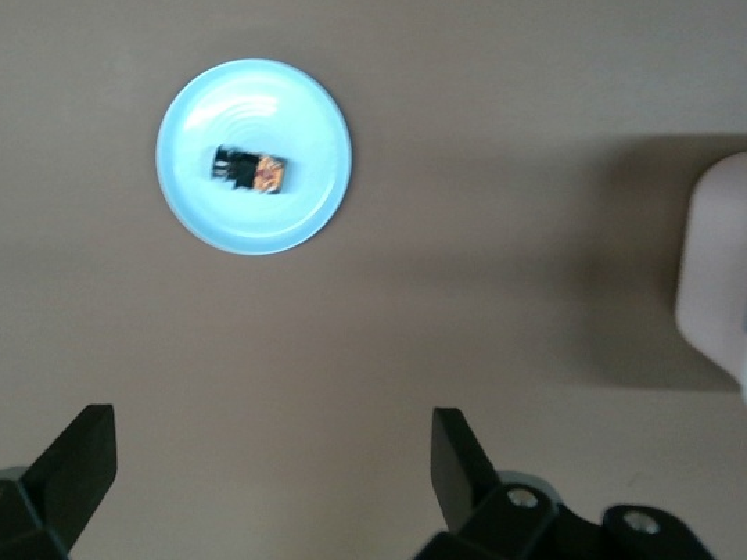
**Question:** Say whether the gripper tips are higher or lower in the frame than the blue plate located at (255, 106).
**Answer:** lower

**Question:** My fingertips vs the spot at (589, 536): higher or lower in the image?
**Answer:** higher

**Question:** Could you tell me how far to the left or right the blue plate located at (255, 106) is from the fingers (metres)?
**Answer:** 0.040 m to the left

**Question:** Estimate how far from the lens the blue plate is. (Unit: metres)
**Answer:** 0.514 m

